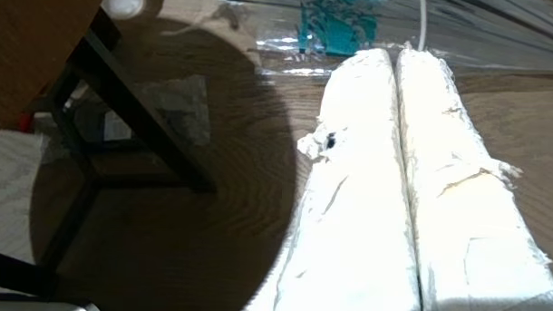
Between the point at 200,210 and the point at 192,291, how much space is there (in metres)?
0.101

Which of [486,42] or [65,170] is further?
[65,170]

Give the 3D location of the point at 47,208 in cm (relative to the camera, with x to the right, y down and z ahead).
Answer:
(-29.9, 6.7, 81.4)

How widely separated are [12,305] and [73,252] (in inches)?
11.46

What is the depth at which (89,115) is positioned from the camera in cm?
82.6

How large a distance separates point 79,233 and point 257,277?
0.239 metres

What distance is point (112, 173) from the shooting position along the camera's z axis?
806mm

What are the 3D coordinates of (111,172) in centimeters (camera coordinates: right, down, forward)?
(-21.6, 2.1, 80.6)

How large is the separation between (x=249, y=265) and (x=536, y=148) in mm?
408

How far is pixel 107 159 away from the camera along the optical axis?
0.812m

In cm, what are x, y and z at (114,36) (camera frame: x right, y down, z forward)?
(-23.8, -17.7, 88.3)

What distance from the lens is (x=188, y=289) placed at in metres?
0.757

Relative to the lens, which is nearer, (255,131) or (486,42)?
(486,42)

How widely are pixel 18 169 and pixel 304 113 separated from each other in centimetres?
39.3

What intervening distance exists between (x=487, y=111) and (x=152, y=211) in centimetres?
46.8

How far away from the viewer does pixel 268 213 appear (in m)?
0.773

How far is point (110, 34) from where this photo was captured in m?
0.879

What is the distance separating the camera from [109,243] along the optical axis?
78.5 centimetres

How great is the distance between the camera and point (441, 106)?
9.7 cm

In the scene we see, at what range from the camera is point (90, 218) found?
0.797 m
